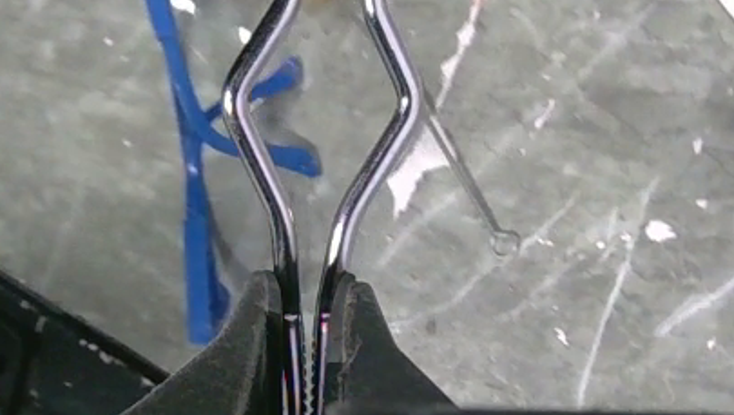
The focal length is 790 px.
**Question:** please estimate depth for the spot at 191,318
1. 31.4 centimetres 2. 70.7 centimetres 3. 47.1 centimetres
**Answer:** 1

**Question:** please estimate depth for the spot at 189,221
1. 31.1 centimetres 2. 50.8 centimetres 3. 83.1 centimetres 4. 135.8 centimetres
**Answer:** 1

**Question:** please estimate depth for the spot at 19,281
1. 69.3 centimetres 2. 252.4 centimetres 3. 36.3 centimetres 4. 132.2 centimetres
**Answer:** 3

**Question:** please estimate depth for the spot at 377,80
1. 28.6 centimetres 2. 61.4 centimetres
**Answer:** 1

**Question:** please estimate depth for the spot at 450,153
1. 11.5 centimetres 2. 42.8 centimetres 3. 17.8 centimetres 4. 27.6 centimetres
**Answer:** 4

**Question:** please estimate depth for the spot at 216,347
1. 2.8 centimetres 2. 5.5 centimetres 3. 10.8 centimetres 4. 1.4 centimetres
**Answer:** 3

